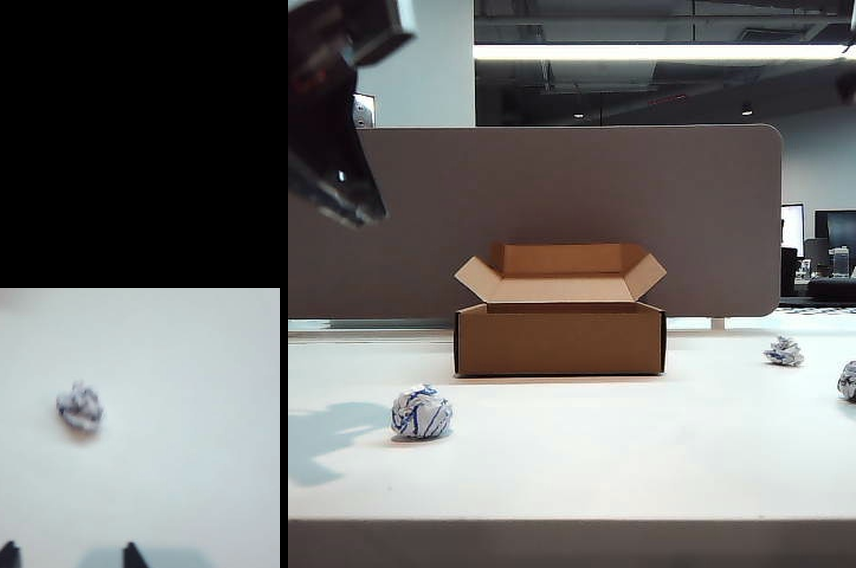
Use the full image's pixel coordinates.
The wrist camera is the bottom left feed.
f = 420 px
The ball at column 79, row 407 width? 3.0 centimetres.
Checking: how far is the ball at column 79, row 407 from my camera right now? 30.5 centimetres.
